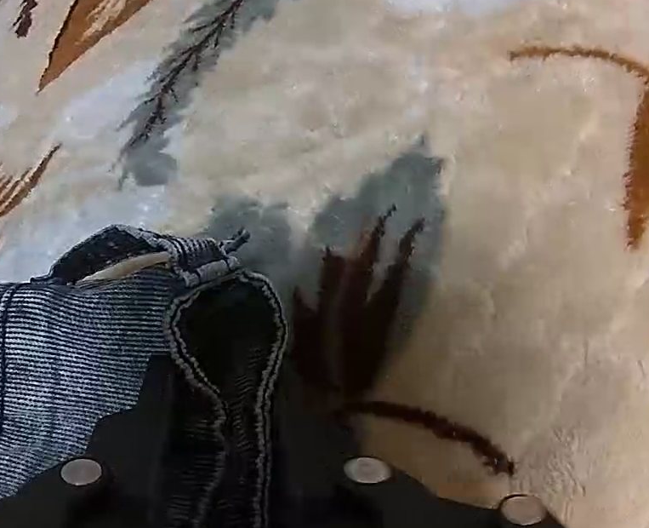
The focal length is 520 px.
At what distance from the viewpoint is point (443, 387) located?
0.11 metres

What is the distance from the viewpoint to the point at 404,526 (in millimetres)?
72

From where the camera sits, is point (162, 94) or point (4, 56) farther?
point (4, 56)

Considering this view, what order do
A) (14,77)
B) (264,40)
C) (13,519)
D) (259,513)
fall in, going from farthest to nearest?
(14,77) → (264,40) → (259,513) → (13,519)

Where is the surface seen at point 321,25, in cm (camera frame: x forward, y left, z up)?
(17.1, -0.2, 8.3)

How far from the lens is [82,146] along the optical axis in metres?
0.20

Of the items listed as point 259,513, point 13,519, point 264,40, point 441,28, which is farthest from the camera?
point 264,40

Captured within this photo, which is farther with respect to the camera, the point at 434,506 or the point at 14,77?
the point at 14,77

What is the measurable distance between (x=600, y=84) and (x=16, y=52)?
0.32 meters

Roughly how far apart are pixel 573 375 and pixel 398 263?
5.0cm

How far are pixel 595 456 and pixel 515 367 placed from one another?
0.03 metres

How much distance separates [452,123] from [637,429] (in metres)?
0.09

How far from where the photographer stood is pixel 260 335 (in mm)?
119

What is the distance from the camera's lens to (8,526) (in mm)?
59

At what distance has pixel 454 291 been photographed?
11.7cm

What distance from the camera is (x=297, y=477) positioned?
0.266 ft

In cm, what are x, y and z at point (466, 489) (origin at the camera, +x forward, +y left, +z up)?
(9.8, -3.1, -4.5)

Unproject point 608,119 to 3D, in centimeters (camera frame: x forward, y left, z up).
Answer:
(11.5, -7.3, 3.4)

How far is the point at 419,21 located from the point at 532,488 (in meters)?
0.14

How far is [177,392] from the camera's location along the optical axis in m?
0.10

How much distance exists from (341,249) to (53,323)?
76mm

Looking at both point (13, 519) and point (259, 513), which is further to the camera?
point (259, 513)

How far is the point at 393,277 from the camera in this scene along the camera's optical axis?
0.12 meters
